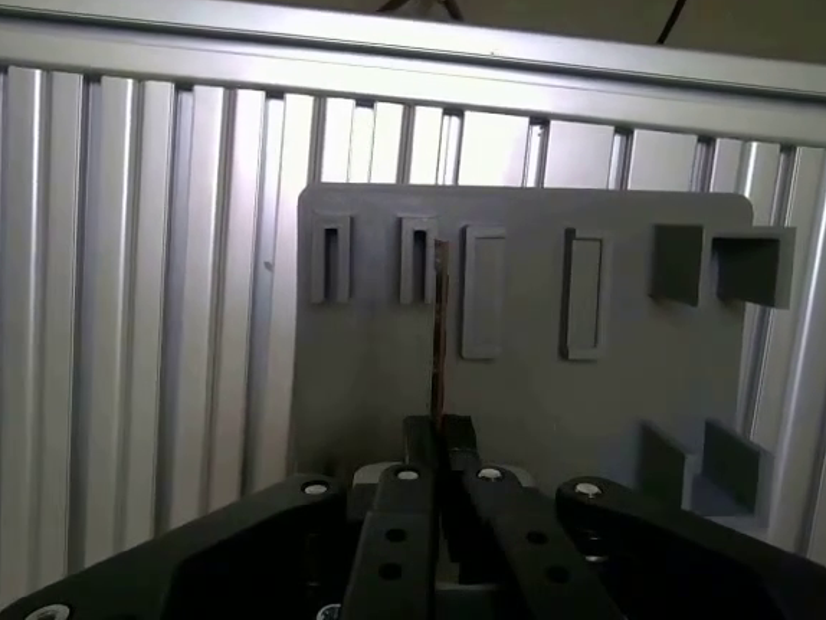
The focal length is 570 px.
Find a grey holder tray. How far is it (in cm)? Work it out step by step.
Location: (596, 311)
Opposite edges: (299, 312), (738, 356)
Size in pixels = √((738 − 299)² + (356 − 312)²) = 441 px
Actual size ≈ 20.5 cm
Distance from the camera = focal length × actual size / size in pixels = 570 × 20.5 / 441 = 26.5 cm
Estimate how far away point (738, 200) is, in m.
0.26
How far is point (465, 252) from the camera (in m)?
0.25
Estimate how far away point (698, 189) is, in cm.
26.4
